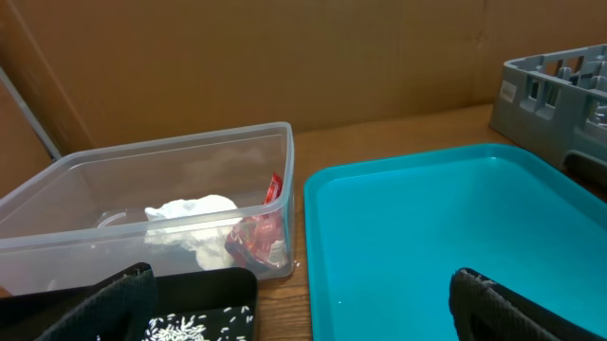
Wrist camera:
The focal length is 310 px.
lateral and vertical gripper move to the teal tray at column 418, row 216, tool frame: 13.1 cm to the right, then 12.9 cm down
